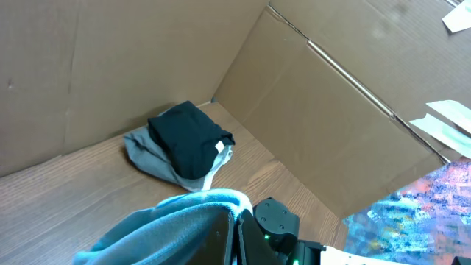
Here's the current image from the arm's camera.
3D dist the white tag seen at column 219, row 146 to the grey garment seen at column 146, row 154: 21 centimetres
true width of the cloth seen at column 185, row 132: 20 centimetres
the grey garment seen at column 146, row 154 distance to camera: 68 centimetres
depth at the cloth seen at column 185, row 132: 67 centimetres
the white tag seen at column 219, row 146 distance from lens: 70 centimetres
